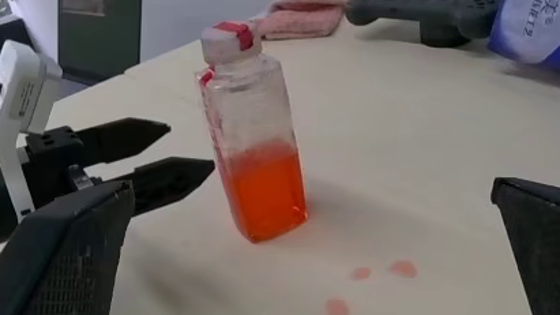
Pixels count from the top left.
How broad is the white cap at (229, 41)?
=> For the white cap at (229, 41), the width is 3.7 centimeters.
